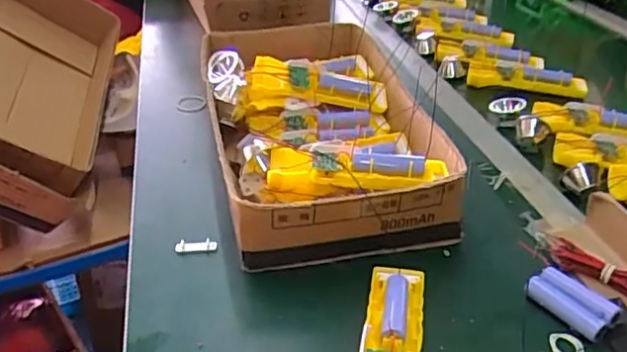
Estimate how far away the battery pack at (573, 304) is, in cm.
47.5
